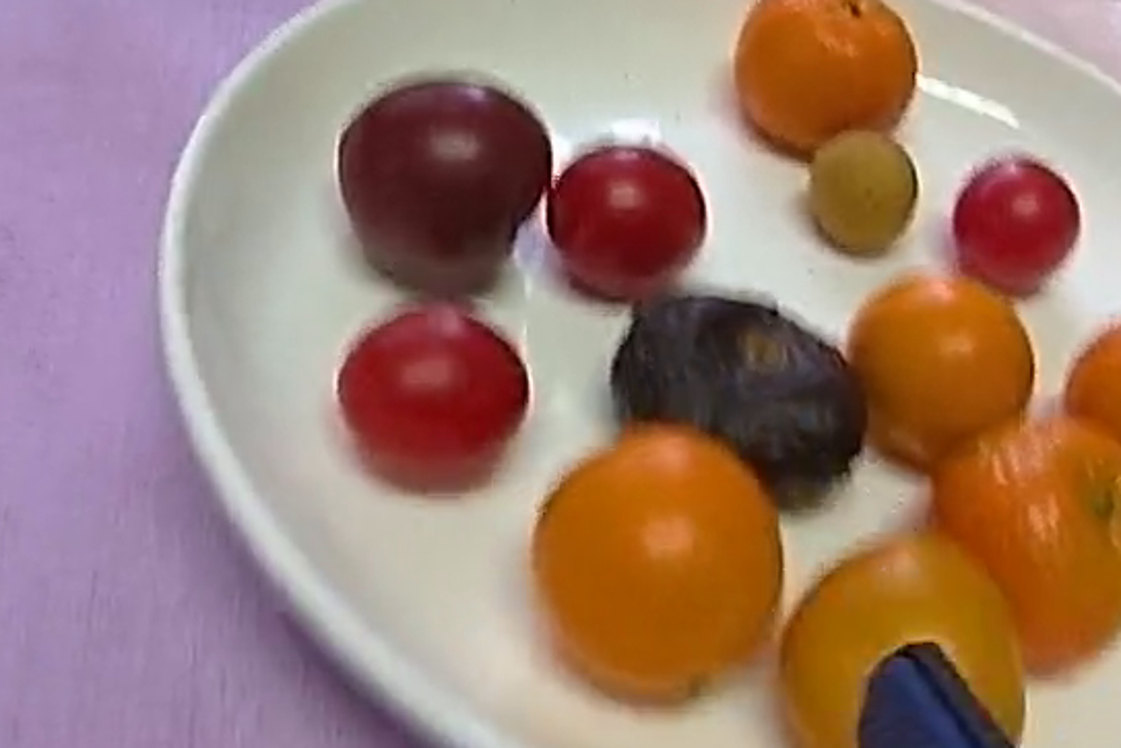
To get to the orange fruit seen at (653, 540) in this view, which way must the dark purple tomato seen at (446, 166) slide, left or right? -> right
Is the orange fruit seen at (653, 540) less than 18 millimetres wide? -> nope
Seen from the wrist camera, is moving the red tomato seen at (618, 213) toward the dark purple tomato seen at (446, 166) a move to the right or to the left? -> left
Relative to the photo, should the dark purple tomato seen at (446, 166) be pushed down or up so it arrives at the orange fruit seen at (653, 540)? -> down
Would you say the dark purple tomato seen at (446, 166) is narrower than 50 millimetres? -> yep
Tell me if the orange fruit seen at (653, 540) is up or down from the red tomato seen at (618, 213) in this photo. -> down
